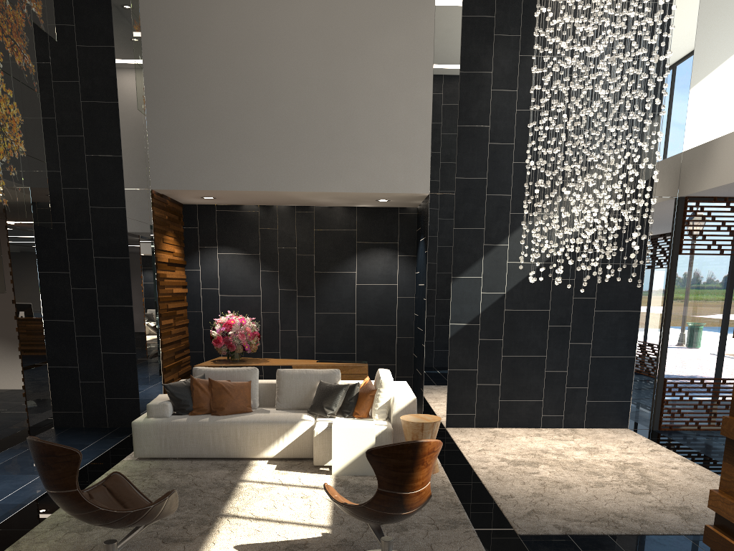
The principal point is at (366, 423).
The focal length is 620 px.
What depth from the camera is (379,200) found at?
7831 mm

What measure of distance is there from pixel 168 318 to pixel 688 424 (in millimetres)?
6669

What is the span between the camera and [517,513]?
487cm

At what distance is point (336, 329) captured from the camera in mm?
8779

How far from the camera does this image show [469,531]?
177 inches

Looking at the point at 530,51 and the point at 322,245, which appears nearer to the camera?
the point at 530,51

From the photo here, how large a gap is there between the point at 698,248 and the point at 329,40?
491 cm

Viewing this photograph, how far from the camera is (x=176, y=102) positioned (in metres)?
6.90

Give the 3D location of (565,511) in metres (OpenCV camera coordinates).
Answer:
(1.58, 0.69, 4.93)

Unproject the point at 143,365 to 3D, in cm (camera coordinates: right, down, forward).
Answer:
(-272, -71, 752)

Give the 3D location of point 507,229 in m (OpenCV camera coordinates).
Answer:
(1.66, -2.30, 7.30)

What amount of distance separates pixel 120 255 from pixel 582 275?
216 inches

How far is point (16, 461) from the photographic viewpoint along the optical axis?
20.2ft

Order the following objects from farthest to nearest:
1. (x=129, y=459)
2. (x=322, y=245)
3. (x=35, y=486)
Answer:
(x=322, y=245) → (x=129, y=459) → (x=35, y=486)

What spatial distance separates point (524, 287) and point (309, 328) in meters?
3.03

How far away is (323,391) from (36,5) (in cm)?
422

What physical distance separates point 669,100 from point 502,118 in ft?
6.25

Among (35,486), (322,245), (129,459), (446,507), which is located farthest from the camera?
(322,245)

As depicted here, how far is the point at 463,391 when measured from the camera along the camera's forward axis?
303 inches

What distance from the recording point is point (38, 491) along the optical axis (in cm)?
530

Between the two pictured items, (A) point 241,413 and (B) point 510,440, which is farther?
(B) point 510,440

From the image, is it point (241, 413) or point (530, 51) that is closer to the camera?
point (241, 413)

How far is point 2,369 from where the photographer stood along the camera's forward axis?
1025cm
